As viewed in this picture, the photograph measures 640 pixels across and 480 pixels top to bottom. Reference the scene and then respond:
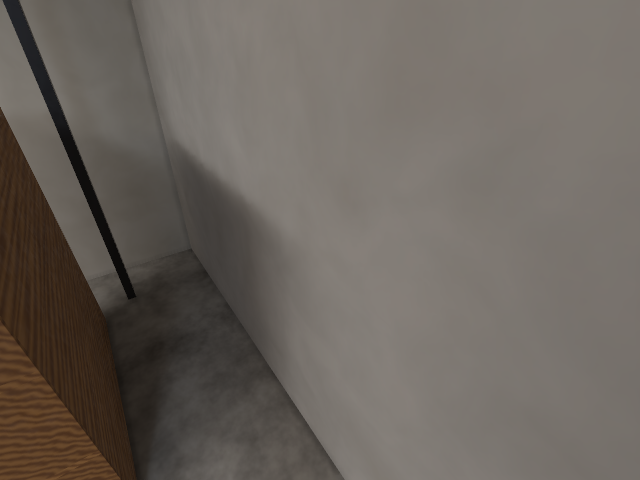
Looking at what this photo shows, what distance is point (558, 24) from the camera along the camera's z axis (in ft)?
1.257

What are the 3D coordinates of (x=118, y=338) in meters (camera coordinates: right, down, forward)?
(-1.442, 0.705, 2.214)

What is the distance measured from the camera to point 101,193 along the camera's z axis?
2.498 m

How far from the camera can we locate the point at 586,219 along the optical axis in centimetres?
42.0

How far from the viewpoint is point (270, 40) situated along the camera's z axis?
900mm

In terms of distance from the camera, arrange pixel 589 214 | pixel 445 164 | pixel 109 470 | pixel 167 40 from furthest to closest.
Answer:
pixel 167 40, pixel 109 470, pixel 445 164, pixel 589 214

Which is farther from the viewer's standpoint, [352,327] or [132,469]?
[132,469]

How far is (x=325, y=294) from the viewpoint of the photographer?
1.100 m

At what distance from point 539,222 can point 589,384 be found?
10.44 inches

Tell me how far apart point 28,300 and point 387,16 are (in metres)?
1.286

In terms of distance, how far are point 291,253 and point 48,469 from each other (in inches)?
42.82

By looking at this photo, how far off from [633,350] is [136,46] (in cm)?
294.1

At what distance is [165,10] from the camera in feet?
5.181

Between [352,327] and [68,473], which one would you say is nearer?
[352,327]

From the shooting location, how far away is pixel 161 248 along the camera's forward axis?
2.999 metres

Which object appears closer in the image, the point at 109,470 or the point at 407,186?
the point at 407,186

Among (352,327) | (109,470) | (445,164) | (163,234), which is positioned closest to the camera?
(445,164)

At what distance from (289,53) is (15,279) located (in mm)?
1063

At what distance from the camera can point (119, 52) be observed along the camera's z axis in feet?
7.154

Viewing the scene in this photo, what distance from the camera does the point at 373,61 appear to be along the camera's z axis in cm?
62.6

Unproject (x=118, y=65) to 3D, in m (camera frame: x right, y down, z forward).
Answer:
(-1.439, -1.246, 2.209)

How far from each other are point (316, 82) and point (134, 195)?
2.439 metres

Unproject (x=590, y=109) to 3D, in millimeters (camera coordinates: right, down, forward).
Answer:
(335, -162, 383)
